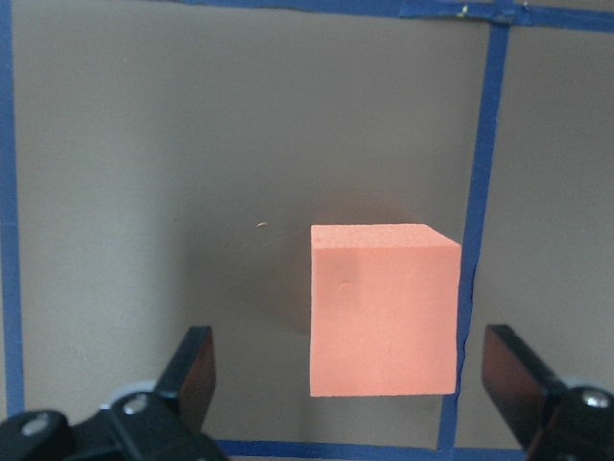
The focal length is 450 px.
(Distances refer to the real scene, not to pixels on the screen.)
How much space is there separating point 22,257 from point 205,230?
0.10m

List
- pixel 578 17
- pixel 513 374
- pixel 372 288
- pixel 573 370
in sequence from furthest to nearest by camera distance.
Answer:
pixel 573 370 → pixel 578 17 → pixel 372 288 → pixel 513 374

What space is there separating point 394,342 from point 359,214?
7.6 cm

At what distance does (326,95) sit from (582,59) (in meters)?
0.13

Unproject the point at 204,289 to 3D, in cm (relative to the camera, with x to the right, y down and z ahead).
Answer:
(-5.9, 3.3, 24.1)

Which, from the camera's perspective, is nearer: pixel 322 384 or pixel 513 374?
pixel 513 374

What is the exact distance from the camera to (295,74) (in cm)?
22.5

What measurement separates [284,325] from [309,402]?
0.05 m

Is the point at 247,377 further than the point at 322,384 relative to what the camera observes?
Yes

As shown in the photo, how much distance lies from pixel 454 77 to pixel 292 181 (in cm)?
9.7

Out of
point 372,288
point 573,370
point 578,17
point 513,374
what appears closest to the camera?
point 513,374

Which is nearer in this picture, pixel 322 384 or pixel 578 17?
pixel 322 384

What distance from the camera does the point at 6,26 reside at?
0.22 m

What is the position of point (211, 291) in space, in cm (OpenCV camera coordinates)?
(-5.6, 3.4, 24.1)

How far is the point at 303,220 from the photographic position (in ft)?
0.78

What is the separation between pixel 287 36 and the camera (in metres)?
0.22

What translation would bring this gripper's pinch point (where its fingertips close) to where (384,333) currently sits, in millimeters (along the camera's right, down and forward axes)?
(17, 4, 24)

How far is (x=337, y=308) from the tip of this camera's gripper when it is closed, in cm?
2.3

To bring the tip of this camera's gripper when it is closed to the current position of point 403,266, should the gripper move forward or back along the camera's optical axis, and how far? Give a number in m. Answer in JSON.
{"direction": "forward", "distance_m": 0.020}

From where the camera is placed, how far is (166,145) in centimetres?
22.9

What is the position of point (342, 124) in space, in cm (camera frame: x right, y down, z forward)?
(1.4, -5.3, 22.9)

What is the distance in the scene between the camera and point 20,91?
0.732 feet

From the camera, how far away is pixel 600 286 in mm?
246

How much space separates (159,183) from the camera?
0.761 ft

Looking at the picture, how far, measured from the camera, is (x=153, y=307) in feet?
0.79

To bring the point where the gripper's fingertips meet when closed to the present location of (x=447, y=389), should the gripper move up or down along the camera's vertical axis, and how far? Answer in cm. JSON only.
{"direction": "down", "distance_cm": 2.8}

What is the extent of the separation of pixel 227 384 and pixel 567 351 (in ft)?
0.63
